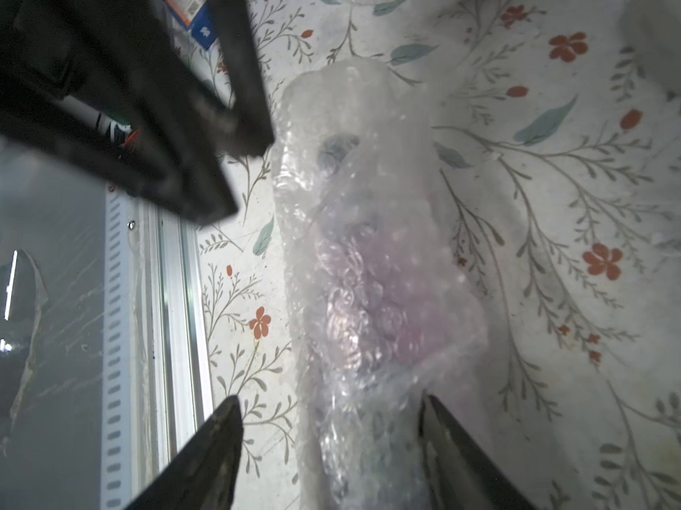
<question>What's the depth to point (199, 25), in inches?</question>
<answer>10.8</answer>
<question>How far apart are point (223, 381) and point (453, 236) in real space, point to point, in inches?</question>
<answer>6.8</answer>
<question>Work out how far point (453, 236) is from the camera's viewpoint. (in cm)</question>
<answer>15.4</answer>
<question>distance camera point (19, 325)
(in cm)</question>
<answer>34.0</answer>
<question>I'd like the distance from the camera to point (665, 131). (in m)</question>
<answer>0.126</answer>
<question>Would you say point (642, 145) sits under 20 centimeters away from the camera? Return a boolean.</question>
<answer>True</answer>
